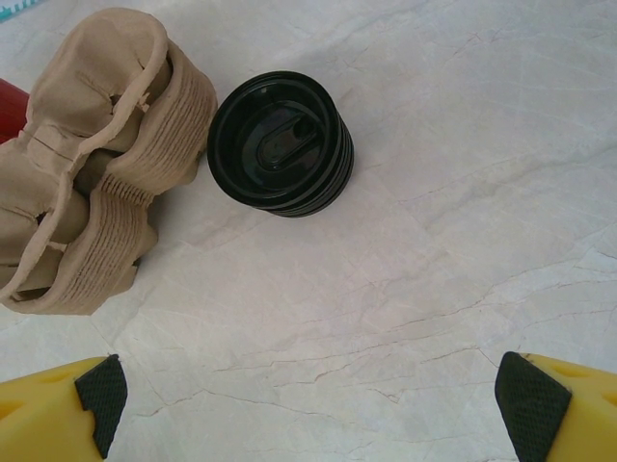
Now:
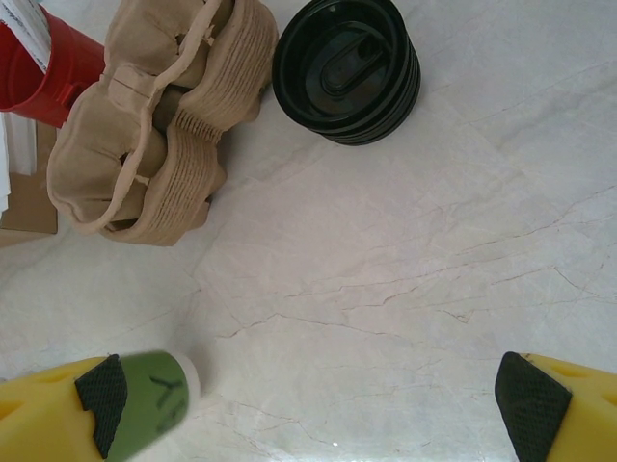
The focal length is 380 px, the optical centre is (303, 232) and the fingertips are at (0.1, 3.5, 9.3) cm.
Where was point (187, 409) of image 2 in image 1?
out of view
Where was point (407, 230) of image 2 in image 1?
[340, 305]
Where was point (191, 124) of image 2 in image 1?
[119, 188]
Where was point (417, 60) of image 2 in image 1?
[351, 140]
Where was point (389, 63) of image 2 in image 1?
[323, 144]
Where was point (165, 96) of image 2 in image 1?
[90, 160]
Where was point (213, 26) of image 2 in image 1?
[148, 94]
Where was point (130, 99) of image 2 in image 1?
[50, 161]
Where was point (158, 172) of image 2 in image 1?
[77, 239]
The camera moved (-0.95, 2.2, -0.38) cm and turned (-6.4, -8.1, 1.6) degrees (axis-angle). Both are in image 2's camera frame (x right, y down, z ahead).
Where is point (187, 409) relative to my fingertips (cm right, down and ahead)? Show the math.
In image 1: out of view, so can't triangulate
Estimated depth: about 31.0 cm
Right of the camera: about -9.6 cm
Down from the camera: about 14.6 cm
Offset = (right, down, depth) - fingertips = (-9.6, 14.6, 31.0) - (0.1, 3.5, 9.3) = (-9.7, 11.1, 21.7) cm
Between the fingers? no
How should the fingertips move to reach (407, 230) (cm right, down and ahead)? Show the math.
In image 1: (340, 305)
Lens distortion: small
Corrected for the turn = (340, 305) rotated by (6.4, 8.1, -1.6) degrees = (396, 261)
Disparity in y = 261 - 230 = 31 px
Pixels from centre = 261 - 232 = 29 px
Depth = (focal length * move down - pixels from centre * move ahead) / disparity = (380 * 2.2 - 29 * (-0.38)) / 31 = (836 - (-11.02)) / 31 = 847.02 / 31 = 27.3 cm
Right of the camera = (x - centre x) * depth / focal length = (407 - 303) * 27.3 / 380 = 7.5 cm
Down from the camera = (y - centre y) * depth / focal length = (230 - 232) * 27.3 / 380 = -0.1 cm
Offset = (right, down, depth) - fingertips = (7.5, -0.1, 27.3) - (0.1, 3.5, 9.3) = (7.4, -3.6, 18.0) cm
Between the fingers? no
